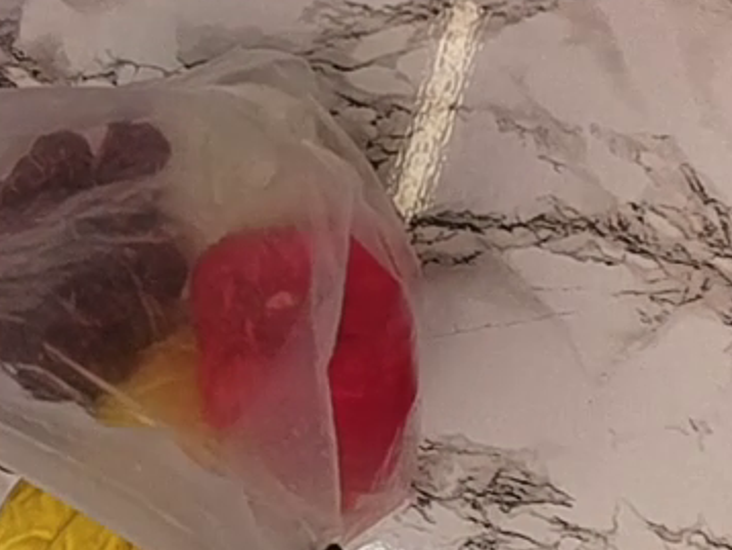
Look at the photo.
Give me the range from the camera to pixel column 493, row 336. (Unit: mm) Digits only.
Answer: 300
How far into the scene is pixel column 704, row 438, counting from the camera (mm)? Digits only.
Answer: 295
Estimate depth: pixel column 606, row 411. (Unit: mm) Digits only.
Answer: 298
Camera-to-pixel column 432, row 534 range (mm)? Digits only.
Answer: 306
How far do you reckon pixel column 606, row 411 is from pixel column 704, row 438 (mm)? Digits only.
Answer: 52
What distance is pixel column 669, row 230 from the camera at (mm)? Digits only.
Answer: 292
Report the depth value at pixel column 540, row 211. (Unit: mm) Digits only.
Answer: 296
